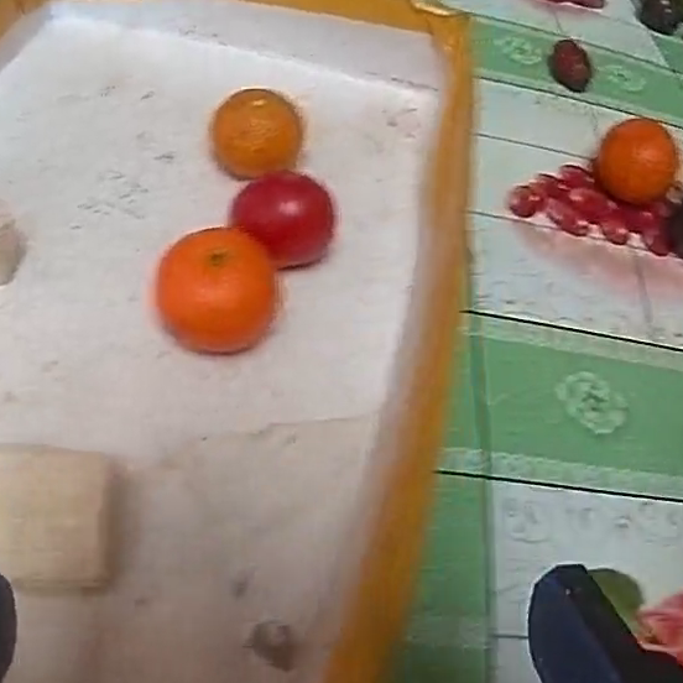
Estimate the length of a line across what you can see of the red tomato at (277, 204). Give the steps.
True size ≈ 3.2 cm
Opposite edges: (250, 180), (328, 250)
Size in pixels = √((328 − 250)² + (250 − 180)²) = 105 px
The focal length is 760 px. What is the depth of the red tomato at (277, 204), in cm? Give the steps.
Depth = focal length × true size / size in pixels = 760 × 3.2 / 105 = 23.2 cm
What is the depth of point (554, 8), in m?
0.373
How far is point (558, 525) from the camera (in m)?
0.196
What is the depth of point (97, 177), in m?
0.255
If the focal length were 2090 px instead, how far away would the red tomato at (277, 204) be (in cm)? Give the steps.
Depth = focal length × true size / size in pixels = 2090 × 3.2 / 105 = 63.7 cm
